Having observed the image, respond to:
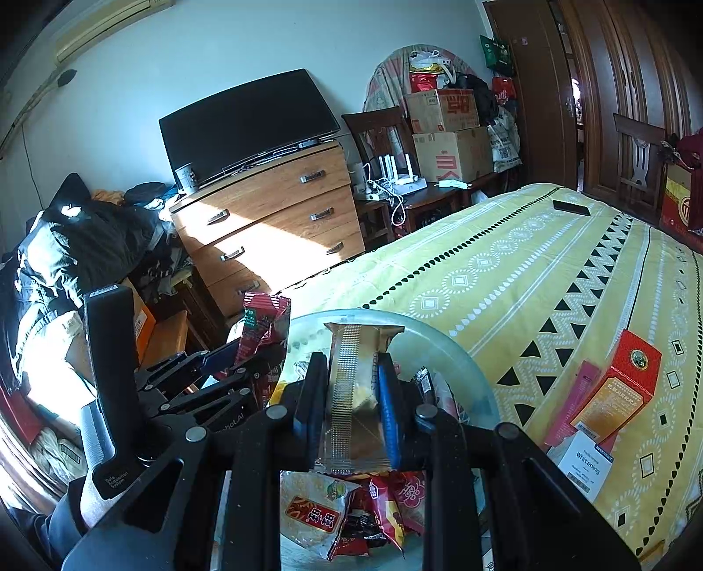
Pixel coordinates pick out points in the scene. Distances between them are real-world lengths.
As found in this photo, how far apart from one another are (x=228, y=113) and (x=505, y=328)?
1412 millimetres

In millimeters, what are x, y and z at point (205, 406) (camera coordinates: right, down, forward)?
(-85, 66, 131)

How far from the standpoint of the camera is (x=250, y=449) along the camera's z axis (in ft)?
0.19

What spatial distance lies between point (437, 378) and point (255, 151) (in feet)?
3.96

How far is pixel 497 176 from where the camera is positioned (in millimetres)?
1529

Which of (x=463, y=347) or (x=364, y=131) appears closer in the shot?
(x=463, y=347)

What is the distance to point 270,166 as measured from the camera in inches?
37.73

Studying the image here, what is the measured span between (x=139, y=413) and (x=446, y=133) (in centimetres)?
164.1

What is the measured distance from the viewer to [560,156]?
1531 millimetres

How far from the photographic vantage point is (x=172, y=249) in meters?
0.97

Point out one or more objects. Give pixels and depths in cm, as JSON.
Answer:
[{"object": "gold foil snack packet", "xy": [354, 387], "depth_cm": 10.5}]

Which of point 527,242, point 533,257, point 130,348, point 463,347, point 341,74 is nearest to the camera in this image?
point 130,348

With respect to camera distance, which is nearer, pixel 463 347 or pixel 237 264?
pixel 463 347

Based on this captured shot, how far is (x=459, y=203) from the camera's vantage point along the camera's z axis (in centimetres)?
143.7

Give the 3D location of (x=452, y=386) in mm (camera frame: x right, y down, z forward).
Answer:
(113, 104, 270)

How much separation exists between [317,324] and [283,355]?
0.530 feet

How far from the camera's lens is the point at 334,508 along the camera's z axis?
6.94 inches

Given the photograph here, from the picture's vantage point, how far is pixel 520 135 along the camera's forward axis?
184.0 cm
